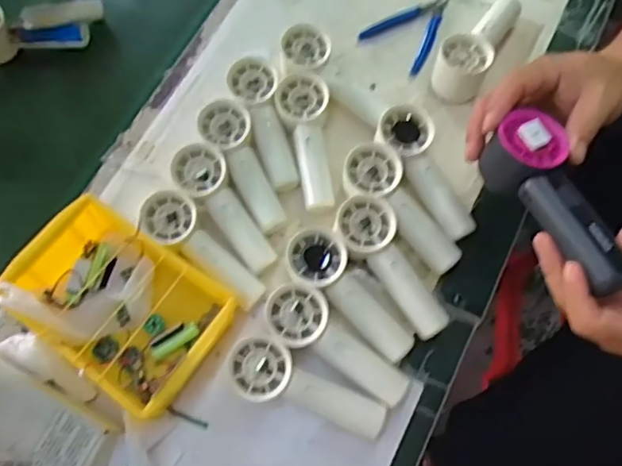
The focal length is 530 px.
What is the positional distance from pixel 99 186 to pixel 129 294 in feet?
0.458

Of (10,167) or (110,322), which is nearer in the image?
(110,322)

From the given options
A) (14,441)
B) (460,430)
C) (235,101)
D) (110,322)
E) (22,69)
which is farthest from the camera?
(460,430)

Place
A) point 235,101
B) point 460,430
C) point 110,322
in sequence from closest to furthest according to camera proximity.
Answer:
point 110,322 < point 235,101 < point 460,430

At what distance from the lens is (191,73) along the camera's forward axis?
25.80 inches

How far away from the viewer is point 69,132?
2.428ft

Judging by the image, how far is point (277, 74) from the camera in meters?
0.586

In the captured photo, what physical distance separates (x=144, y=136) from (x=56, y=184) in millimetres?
214

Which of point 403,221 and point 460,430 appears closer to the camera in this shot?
point 403,221

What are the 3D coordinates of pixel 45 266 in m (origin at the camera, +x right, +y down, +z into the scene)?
(-0.275, 0.034, 0.544)

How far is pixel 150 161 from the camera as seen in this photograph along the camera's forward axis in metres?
0.615

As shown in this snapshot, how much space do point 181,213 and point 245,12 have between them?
309mm

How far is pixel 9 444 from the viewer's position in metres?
0.457

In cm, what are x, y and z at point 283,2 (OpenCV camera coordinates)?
(-3.6, -29.8, 68.4)

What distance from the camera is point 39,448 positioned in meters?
0.441

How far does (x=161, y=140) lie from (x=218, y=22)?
182mm

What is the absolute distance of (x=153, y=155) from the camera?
0.619 m

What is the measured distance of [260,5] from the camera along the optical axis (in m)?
0.683

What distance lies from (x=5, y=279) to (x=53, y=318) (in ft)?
0.198

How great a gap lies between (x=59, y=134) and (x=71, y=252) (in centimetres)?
25.0

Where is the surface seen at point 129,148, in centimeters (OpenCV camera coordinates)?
(-21.4, -10.0, 61.9)

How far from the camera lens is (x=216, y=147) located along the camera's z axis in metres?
0.546
